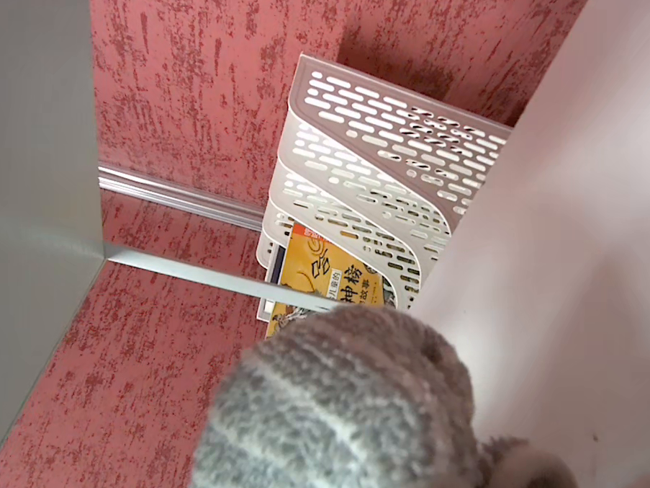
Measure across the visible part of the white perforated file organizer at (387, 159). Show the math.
Real size ≈ 20.2 cm
Edge pixels: (347, 250), (407, 90)
Size in pixels = √((407 - 347)² + (250 - 90)²) = 171 px
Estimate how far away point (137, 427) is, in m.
0.770
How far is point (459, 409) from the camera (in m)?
0.084
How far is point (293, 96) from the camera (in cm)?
49.2
